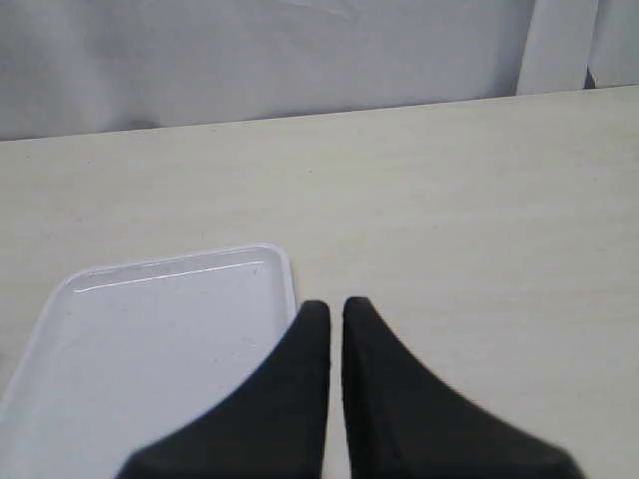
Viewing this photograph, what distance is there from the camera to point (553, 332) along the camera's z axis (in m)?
0.35

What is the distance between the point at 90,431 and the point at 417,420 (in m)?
0.32

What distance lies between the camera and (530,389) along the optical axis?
316 millimetres

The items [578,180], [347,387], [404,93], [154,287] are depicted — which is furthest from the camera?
[404,93]

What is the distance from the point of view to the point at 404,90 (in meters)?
0.70

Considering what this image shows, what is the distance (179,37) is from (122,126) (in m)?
0.16

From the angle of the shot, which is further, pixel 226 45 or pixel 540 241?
pixel 226 45

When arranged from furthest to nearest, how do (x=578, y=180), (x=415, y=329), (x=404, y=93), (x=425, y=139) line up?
(x=404, y=93) > (x=425, y=139) > (x=578, y=180) > (x=415, y=329)

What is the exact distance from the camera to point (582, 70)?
660 mm

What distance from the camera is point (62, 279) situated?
43.8cm

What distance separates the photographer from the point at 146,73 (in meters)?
0.67

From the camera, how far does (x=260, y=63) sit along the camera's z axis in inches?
26.27

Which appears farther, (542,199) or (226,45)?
(226,45)

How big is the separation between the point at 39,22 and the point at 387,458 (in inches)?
28.36

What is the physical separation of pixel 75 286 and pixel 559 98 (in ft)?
2.08

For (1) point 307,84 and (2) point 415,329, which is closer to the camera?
(2) point 415,329

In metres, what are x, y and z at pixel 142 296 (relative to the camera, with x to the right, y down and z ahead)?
(-0.148, 0.065, 0.415)

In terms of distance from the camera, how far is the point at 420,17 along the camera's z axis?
64.2 centimetres

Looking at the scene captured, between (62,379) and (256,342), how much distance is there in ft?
0.45

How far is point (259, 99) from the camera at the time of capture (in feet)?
2.29

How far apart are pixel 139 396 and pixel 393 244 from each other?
0.24 m

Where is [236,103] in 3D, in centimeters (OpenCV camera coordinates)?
(-11.7, -16.5, 70.0)

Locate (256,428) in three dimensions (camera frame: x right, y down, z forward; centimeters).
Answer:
(-0.8, 2.7, 6.3)
